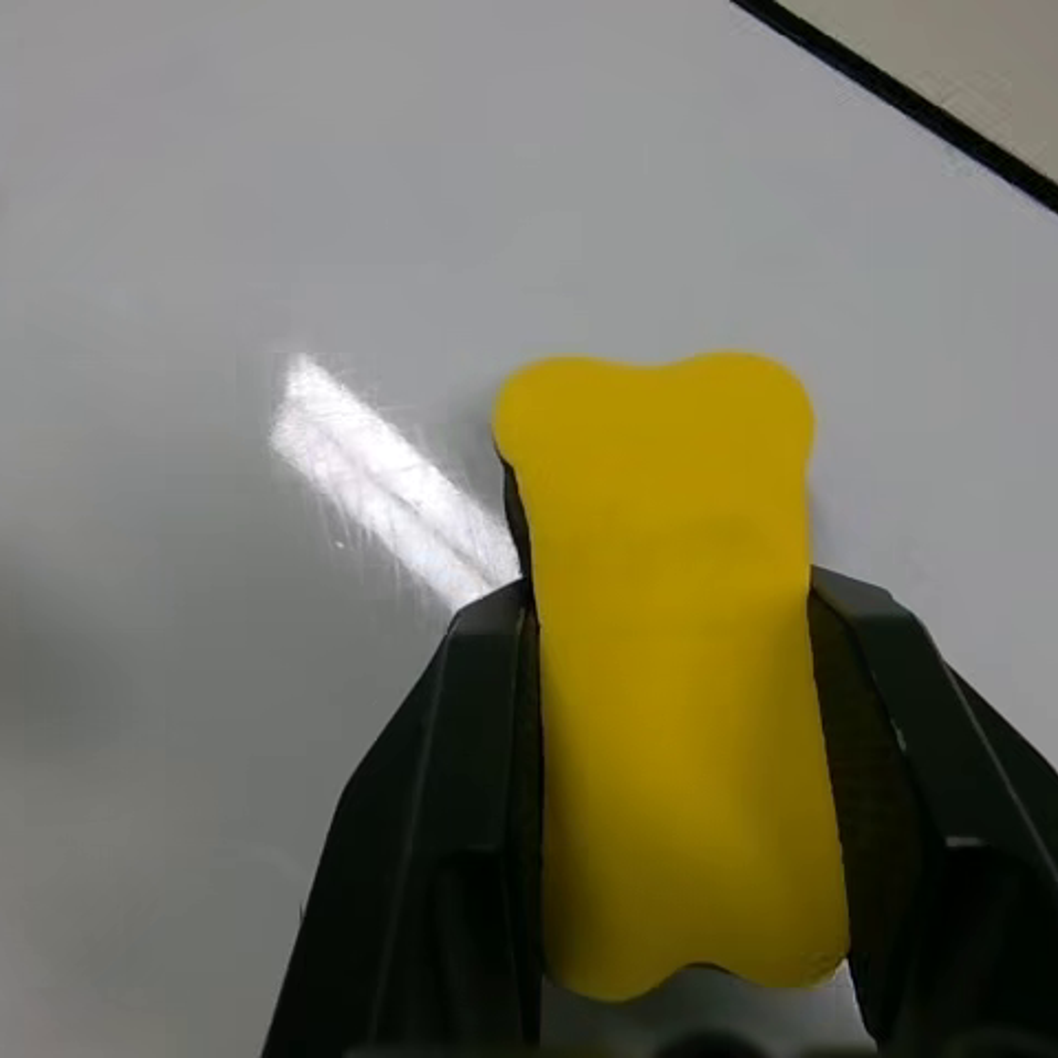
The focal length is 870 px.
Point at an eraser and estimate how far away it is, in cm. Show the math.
Pixel: (666, 728)
Edges: (648, 367), (693, 965)
Apparent span = sqrt((693 - 648)^2 + (965 - 367)^2) = 600 px
Actual span ≈ 6.1 cm
Distance from the camera = focal length * actual span / apparent span = 870 * 6.1 / 600 = 8.8 cm
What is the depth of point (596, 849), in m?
0.08
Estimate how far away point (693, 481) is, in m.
0.09
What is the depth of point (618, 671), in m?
0.09
